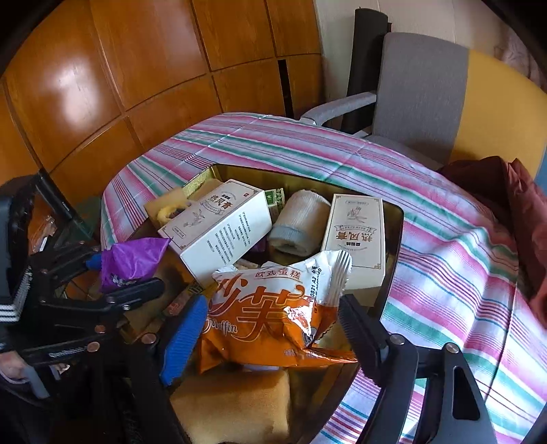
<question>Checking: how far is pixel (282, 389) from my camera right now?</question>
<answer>106 mm</answer>
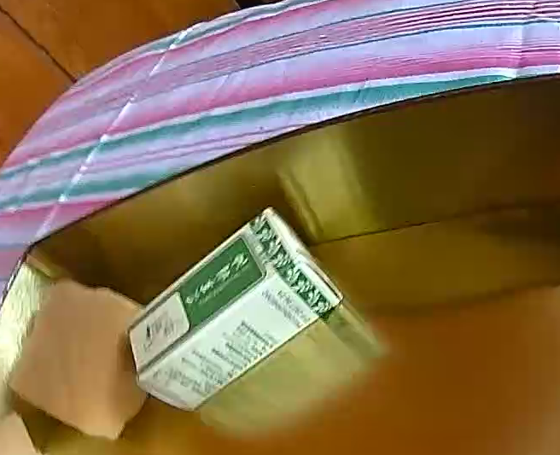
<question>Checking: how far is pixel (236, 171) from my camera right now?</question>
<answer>228 mm</answer>
